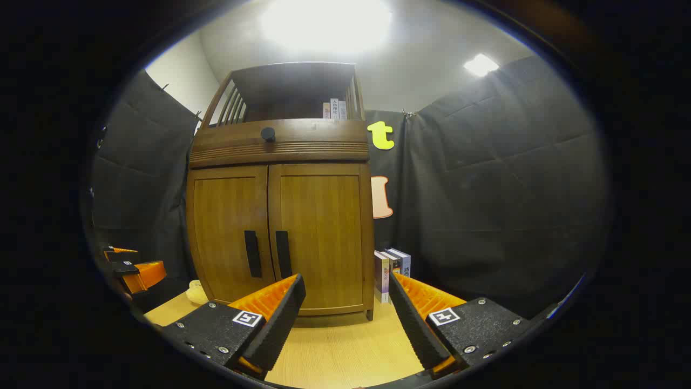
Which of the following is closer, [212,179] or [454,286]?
[212,179]

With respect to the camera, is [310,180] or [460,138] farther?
[460,138]

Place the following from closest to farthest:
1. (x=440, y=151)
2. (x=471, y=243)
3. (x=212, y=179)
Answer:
(x=212, y=179), (x=471, y=243), (x=440, y=151)

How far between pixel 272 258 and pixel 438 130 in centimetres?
105.4

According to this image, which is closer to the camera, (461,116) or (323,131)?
(323,131)

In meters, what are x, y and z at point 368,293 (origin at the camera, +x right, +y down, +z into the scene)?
(0.070, 0.341, 0.472)

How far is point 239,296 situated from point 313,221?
0.375 metres

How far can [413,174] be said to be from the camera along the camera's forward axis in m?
1.010

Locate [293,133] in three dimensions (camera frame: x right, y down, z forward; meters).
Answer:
(-0.156, -0.219, 0.463)

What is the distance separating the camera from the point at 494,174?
0.515 meters

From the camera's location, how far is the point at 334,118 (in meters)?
0.716

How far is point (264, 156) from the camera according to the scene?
0.437 metres

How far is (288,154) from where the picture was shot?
1.490ft

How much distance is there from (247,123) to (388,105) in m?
1.180

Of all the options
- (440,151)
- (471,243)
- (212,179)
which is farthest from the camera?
(440,151)

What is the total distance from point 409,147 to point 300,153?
86.5cm

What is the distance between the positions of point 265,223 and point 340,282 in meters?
0.286

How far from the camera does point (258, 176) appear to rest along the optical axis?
0.429 metres

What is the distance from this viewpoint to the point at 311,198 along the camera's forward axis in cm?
45.7

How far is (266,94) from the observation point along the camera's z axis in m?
0.626

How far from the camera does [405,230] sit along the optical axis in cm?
104.5

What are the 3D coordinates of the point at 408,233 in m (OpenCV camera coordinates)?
(0.390, 0.250, 1.022)

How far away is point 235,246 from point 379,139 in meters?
1.142
